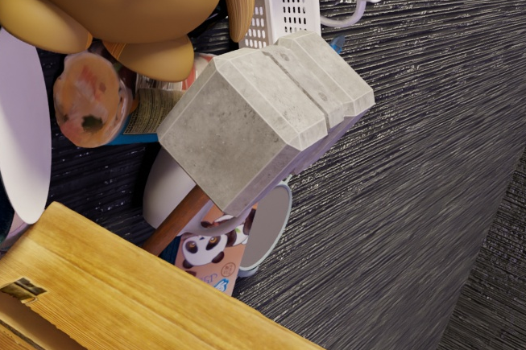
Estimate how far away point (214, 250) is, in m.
0.79
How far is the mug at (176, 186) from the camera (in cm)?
69.7
